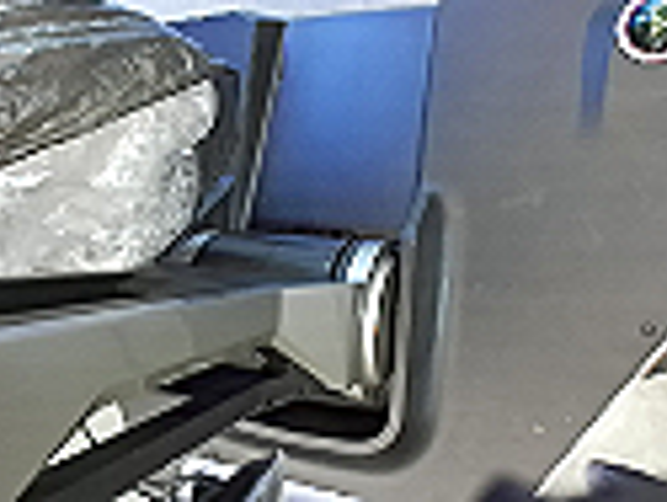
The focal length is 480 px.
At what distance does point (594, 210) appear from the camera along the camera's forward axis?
1.213ft

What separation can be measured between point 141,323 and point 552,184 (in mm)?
330

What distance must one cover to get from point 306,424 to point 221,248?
0.172m

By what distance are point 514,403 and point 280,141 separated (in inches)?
13.75

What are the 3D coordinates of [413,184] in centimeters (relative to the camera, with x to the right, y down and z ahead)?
(7.2, -6.0, 42.8)

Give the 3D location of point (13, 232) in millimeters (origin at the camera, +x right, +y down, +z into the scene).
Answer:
(-165, -10, 261)

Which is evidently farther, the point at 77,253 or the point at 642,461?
the point at 642,461

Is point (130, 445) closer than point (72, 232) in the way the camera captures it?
Yes

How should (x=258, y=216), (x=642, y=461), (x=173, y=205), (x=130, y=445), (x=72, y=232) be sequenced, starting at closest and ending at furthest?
(x=130, y=445) < (x=72, y=232) < (x=173, y=205) < (x=258, y=216) < (x=642, y=461)

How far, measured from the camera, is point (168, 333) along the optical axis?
0.200 meters

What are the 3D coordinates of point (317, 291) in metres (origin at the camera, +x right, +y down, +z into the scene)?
(-0.010, 0.025, 0.300)

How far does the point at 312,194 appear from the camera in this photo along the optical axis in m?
0.490

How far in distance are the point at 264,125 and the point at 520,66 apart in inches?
10.58

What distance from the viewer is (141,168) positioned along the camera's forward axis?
0.965 ft

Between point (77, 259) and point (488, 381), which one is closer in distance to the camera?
point (77, 259)

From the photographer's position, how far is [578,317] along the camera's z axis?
36.5 centimetres

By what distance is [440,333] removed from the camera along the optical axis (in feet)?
1.324

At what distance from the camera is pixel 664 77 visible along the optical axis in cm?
35.7

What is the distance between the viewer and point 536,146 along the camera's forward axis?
39.3 cm

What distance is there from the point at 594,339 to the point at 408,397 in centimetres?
15.4

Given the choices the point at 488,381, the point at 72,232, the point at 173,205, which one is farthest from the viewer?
the point at 488,381

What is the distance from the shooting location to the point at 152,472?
20.2cm

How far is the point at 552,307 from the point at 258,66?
38.4 cm
